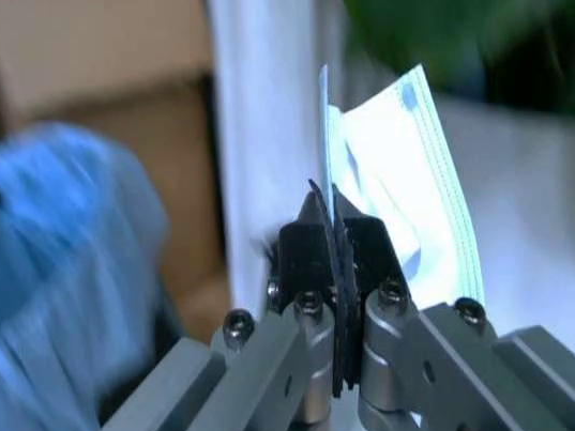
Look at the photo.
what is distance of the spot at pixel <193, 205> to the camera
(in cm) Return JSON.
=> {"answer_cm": 73.7}
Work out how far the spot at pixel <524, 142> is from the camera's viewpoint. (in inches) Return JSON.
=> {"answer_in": 12.3}
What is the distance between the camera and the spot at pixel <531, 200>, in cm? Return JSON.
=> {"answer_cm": 31.5}
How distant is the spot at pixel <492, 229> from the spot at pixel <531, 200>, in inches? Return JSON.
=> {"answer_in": 1.6}
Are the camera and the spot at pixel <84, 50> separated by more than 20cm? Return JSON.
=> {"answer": true}
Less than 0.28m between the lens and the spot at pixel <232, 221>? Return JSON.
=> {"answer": false}
